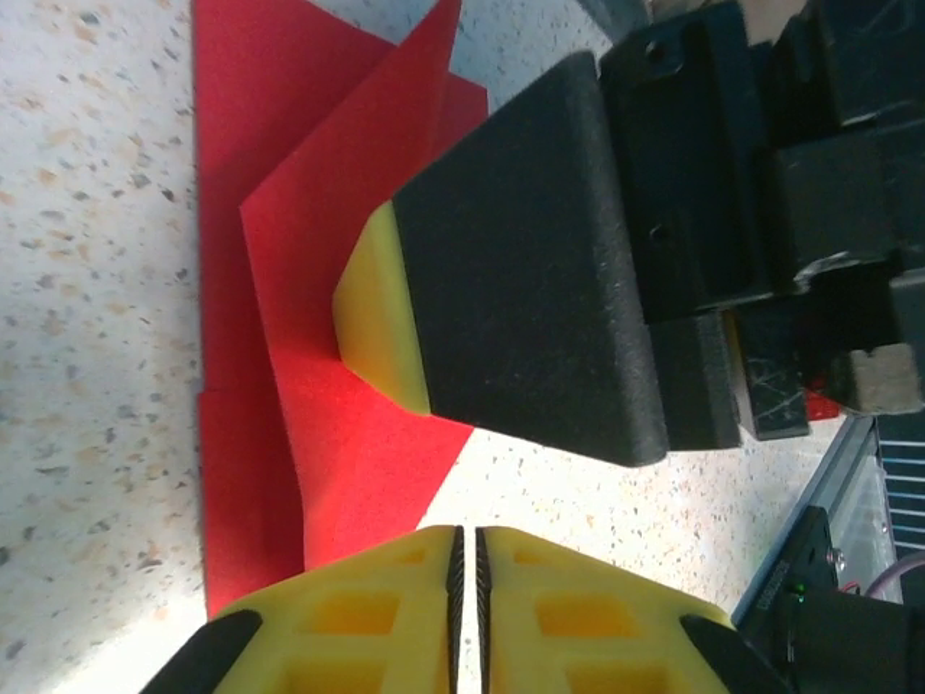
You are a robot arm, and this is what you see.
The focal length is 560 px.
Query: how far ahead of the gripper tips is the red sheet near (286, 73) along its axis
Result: Approximately 8.4cm.
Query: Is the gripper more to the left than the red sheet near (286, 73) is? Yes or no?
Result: No.
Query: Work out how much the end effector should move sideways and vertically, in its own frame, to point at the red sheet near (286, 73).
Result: Left by 4.6cm; up by 7.0cm.
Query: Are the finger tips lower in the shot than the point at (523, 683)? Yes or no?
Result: No.
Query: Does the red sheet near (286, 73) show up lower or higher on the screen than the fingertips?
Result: Higher.
